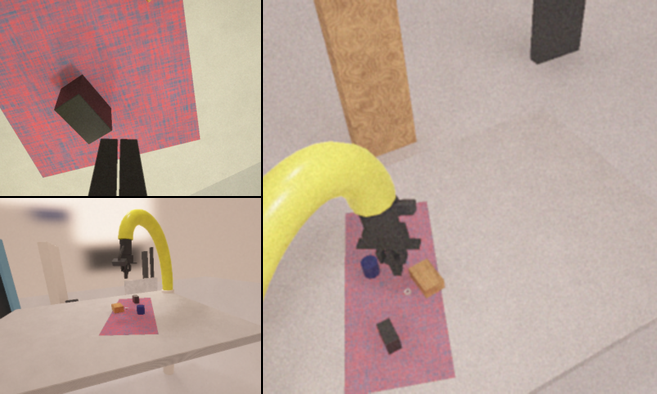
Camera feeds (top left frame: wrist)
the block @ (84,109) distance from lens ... 22 cm
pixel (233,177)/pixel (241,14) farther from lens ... Pixel (233,177)
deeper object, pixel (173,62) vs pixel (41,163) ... Pixel (41,163)
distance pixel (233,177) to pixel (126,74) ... 137 cm
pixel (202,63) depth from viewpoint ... 25 cm
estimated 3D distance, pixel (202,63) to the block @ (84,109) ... 13 cm
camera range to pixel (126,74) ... 25 cm
